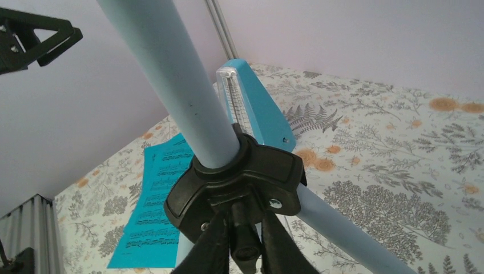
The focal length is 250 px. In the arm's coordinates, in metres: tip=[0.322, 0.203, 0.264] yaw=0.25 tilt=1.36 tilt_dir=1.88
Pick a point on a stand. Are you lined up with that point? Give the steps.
Stand: pixel (145, 20)
Going straight down, the gripper lands at: (248, 226)
Offset right in the picture ≈ -0.004 m
Offset up in the picture ≈ 0.010 m
Picture right, in the arm's axes = (cos(yaw), sin(yaw)) = (cos(0.25), sin(0.25)) = (0.969, 0.247)
Picture up, in the arm's axes = (-sin(yaw), cos(yaw)) = (-0.247, 0.969)
Move = offset right × picture right + offset up × picture up = -0.004 × (0.969, 0.247) + 0.010 × (-0.247, 0.969) = (-0.006, 0.009) m
Target = tip + move = (0.322, 0.203) + (-0.006, 0.009) = (0.316, 0.212) m
Distance to move = √((-0.006)² + 0.009²) = 0.011 m
Lined up (within 0.02 m)? 0.011 < 0.02, so yes
